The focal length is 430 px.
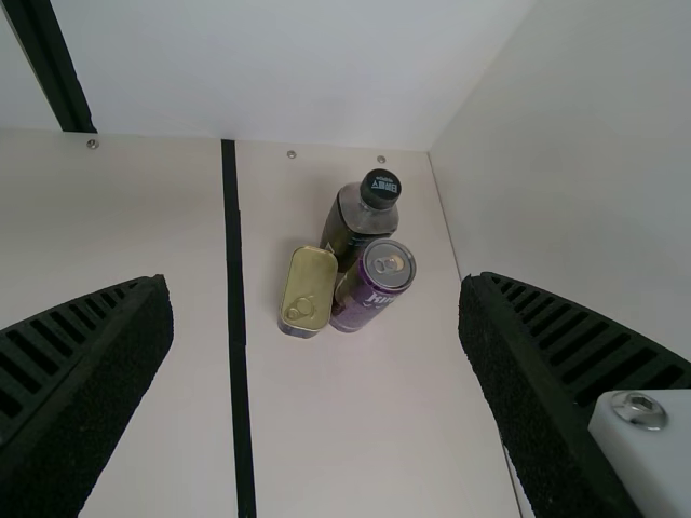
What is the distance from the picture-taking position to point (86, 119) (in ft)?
1.72

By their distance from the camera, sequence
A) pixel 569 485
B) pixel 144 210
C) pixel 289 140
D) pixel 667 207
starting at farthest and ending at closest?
pixel 289 140
pixel 144 210
pixel 667 207
pixel 569 485

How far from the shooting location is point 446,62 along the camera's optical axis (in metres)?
0.53

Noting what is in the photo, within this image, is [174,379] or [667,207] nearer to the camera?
[667,207]

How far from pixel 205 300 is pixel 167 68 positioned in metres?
0.27

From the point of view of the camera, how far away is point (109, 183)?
522mm

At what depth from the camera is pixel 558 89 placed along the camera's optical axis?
0.44 meters

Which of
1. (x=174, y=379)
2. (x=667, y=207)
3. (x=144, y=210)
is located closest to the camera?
(x=667, y=207)

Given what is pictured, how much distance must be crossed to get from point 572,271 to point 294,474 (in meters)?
0.36

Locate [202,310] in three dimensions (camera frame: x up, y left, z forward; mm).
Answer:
(-60, 166, 489)

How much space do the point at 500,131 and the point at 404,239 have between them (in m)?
0.19

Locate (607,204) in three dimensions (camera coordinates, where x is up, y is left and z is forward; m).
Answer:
(0.050, -0.242, 0.390)

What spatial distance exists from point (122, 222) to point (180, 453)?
0.27 m

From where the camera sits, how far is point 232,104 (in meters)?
0.54

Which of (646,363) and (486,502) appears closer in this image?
(646,363)

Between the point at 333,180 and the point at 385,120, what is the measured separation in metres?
0.12

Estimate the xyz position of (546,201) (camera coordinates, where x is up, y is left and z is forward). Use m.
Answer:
(0.062, -0.218, 0.459)

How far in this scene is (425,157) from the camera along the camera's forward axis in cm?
68.8

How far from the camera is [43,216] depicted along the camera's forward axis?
484 mm

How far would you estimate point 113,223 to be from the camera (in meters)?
0.50

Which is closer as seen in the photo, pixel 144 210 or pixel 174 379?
pixel 174 379

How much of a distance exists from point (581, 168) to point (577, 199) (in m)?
0.03

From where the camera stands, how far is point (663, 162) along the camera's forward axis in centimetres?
34.0
